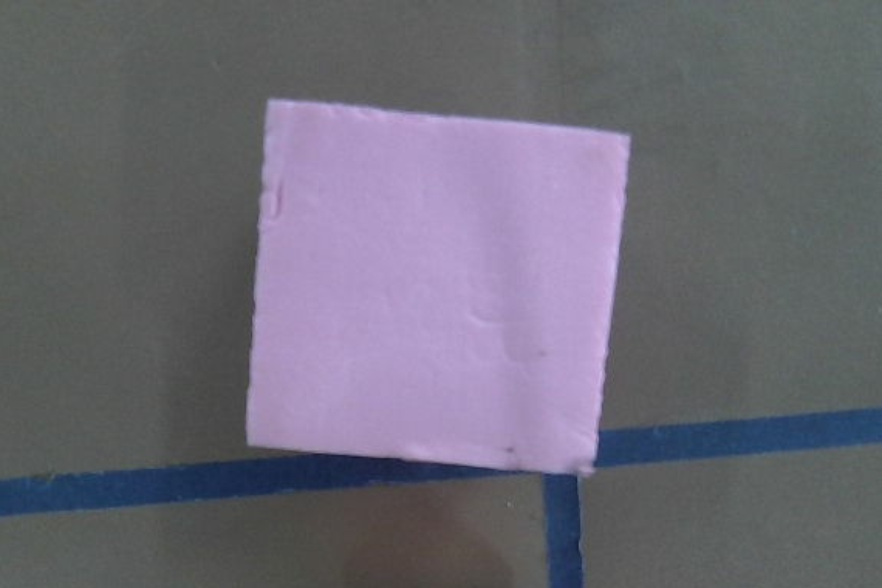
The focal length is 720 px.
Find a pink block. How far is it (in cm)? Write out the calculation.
Position in the image: (435, 274)
Edge pixels: (257, 272), (612, 303)
Size in the image = √((612 − 257)² + (303 − 272)²) = 356 px
Physical size ≈ 6.1 cm
Distance from the camera = focal length × physical size ÷ size in the image = 720 × 6.1 ÷ 356 = 12.3 cm
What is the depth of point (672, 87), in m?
0.18
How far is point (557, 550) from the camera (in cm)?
18.9
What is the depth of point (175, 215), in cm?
17.7
